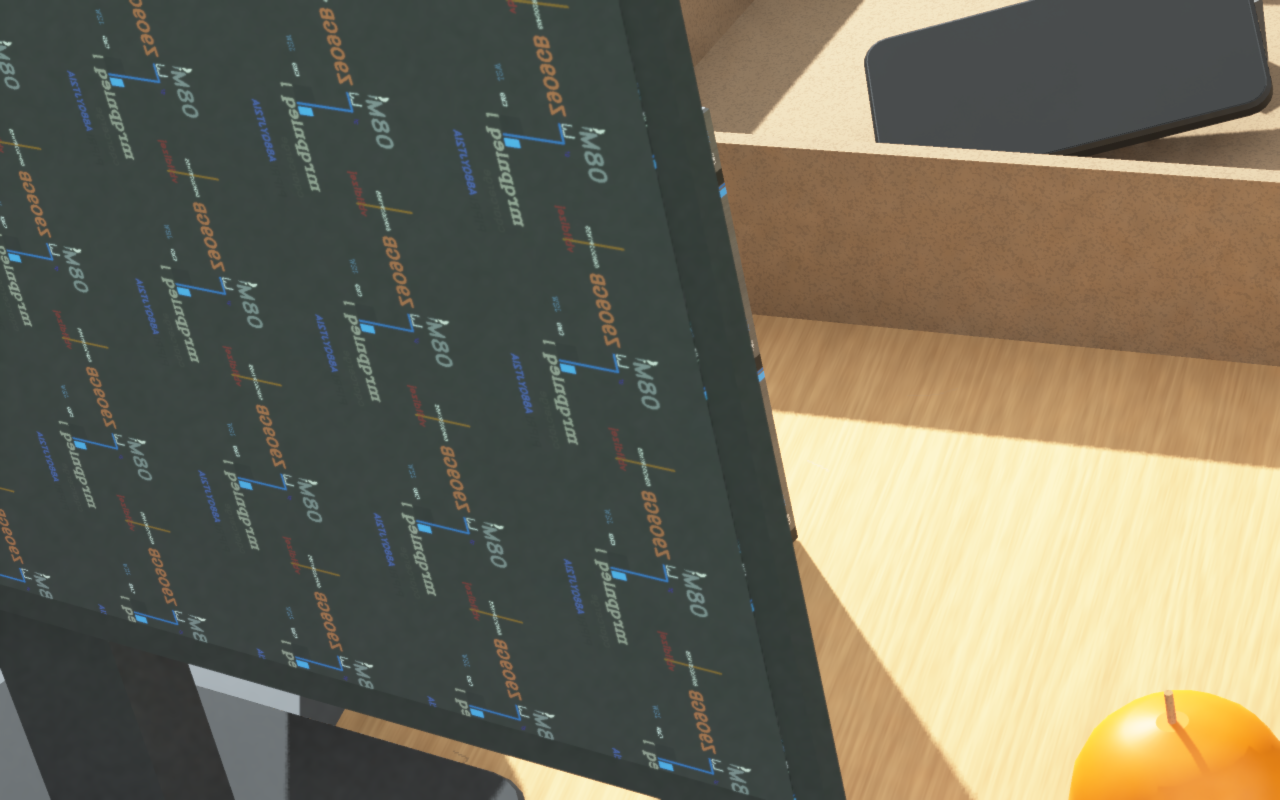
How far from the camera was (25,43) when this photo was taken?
2.532ft

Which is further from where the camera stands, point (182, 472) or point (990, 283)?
point (990, 283)

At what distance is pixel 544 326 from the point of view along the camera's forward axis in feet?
2.371

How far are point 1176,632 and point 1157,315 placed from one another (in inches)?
6.31

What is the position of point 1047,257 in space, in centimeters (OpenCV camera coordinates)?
(14.4, -5.0, 112.9)

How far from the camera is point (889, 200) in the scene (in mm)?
1147

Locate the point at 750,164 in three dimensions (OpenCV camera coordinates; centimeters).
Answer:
(4.0, -8.6, 116.7)

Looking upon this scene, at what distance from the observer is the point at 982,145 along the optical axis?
4.073 ft

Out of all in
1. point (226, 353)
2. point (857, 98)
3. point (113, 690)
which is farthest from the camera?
point (857, 98)

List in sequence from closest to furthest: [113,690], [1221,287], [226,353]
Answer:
[226,353]
[113,690]
[1221,287]

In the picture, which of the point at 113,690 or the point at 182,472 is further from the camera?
the point at 113,690

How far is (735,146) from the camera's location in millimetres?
1165

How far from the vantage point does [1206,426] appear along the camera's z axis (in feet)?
3.573

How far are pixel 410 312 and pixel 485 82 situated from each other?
0.078 m

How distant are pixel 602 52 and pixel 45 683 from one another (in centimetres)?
37.4

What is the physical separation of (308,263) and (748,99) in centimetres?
61.0

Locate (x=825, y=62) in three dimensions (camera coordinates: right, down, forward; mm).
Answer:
(79, -144, 1362)

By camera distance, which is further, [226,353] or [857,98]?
[857,98]

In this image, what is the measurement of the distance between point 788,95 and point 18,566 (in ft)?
1.726

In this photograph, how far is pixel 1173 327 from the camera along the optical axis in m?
1.122

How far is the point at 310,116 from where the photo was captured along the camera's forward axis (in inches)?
28.64

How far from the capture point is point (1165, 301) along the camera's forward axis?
1.117 meters

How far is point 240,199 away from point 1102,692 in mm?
354
